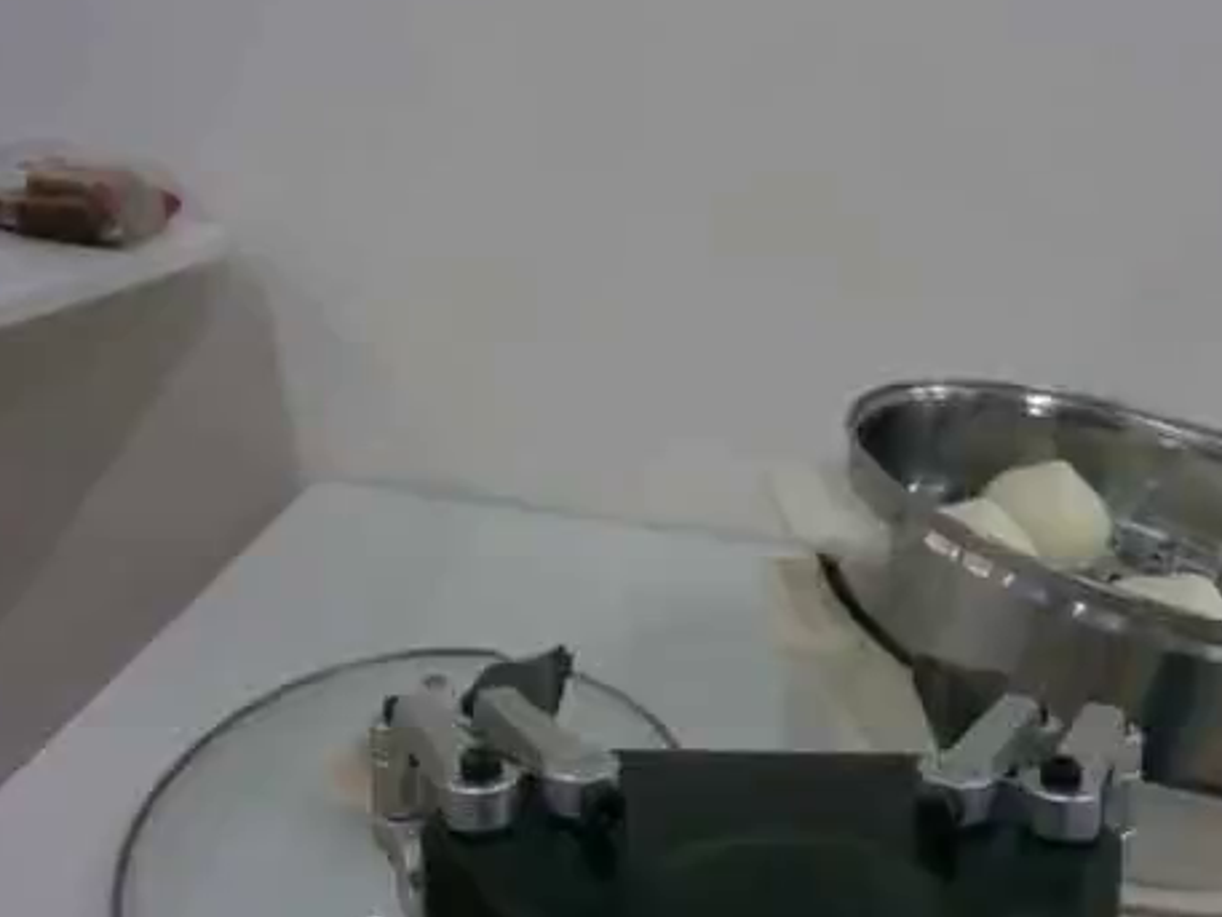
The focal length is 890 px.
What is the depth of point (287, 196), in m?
0.694
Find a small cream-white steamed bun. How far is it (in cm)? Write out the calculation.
Location: (1044, 495)
Edges: (1016, 469), (1100, 558)
Apparent span = sqrt((1100 - 1016)^2 + (558 - 469)^2) = 122 px
Real span ≈ 6.7 cm
Distance from the camera = focal length * real span / apparent span = 890 * 6.7 / 122 = 48.9 cm
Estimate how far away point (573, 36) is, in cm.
63.2
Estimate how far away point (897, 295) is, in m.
0.692
